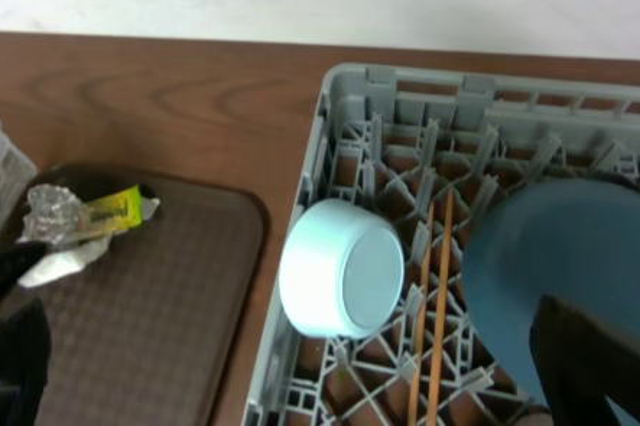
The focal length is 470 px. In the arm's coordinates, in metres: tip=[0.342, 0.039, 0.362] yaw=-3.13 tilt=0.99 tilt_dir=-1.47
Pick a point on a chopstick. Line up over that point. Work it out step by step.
Chopstick: at (424, 267)
Going straight down, the gripper lands: below the image
Offset right in the image ≈ 0.075 m
Offset up in the image ≈ 0.133 m
Image right, in the arm's axes = (cos(yaw), sin(yaw)) = (cos(-3.13), sin(-3.13)) = (-1.000, -0.012)
Image up, in the arm's axes = (-sin(yaw), cos(yaw)) = (0.012, -1.000)
Move = offset right × image right + offset up × image up = 0.075 × (-1.000, -0.012) + 0.133 × (0.012, -1.000) = (-0.073, -0.134) m
New position = tip + move = (0.342, 0.039) + (-0.073, -0.134) = (0.269, -0.095) m
Length of the move = √((-0.073)² + (-0.134)²) = 0.153 m
Lined up before moving (within 0.02 m)? 0.153 ≥ 0.02, so no
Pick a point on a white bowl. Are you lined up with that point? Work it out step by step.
White bowl: at (341, 269)
Going straight down, the gripper lands: below the image
Offset right in the image ≈ 0.000 m
Offset up in the image ≈ 0.099 m
Image right, in the arm's axes = (cos(yaw), sin(yaw)) = (cos(-3.13), sin(-3.13)) = (-1.000, -0.012)
Image up, in the arm's axes = (-sin(yaw), cos(yaw)) = (0.012, -1.000)
Move = offset right × image right + offset up × image up = 0.000 × (-1.000, -0.012) + 0.099 × (0.012, -1.000) = (0.001, -0.099) m
New position = tip + move = (0.342, 0.039) + (0.001, -0.099) = (0.343, -0.060) m
Length of the move = √(0.001² + (-0.099)²) = 0.099 m
Lined up (within 0.02 m)? 0.099 ≥ 0.02, so no
